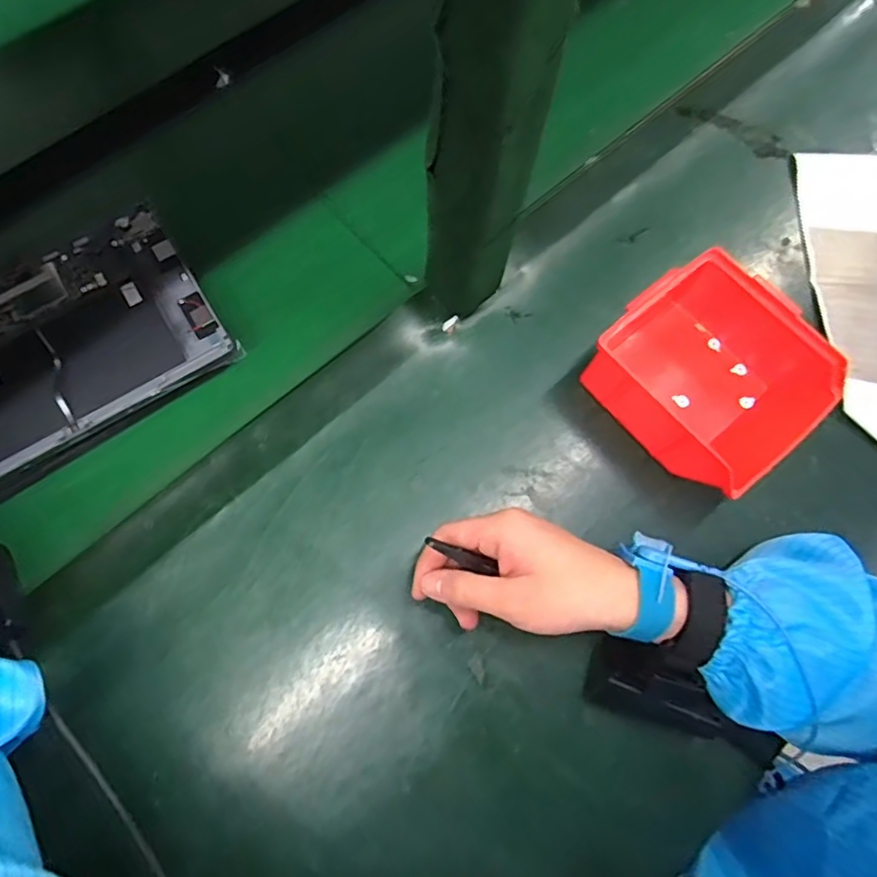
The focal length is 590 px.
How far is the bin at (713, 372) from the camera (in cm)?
42.2
